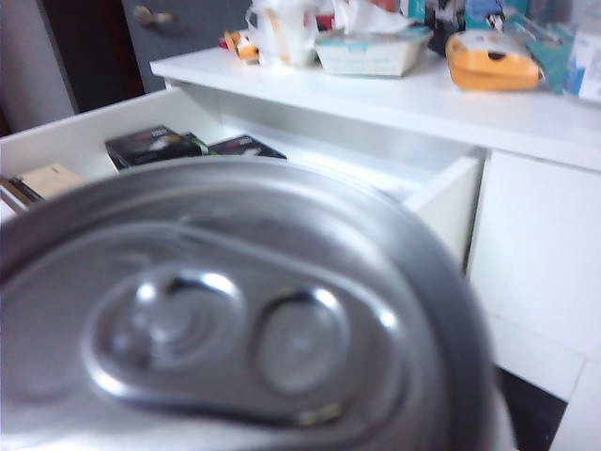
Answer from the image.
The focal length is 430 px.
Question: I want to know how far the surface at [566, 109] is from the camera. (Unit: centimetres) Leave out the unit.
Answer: 42.6

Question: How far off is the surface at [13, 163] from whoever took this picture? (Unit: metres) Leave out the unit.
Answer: 0.608

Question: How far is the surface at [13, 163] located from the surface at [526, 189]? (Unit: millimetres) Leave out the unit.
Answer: 656

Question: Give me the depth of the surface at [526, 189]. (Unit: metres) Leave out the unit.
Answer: 0.399

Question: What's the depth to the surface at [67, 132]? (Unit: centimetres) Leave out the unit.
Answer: 64.5

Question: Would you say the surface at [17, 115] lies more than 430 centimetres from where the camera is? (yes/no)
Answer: no

